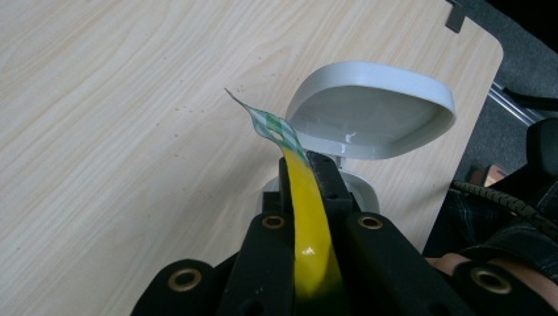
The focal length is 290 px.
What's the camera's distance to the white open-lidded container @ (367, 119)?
Approximately 6.0 in.

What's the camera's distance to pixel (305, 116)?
Approximately 6.1 in.

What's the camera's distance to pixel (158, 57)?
Approximately 11.1 in.

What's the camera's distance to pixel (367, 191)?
Approximately 7.3 in.

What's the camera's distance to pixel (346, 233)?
Approximately 2.8 in.

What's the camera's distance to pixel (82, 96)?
Approximately 10.1 in.

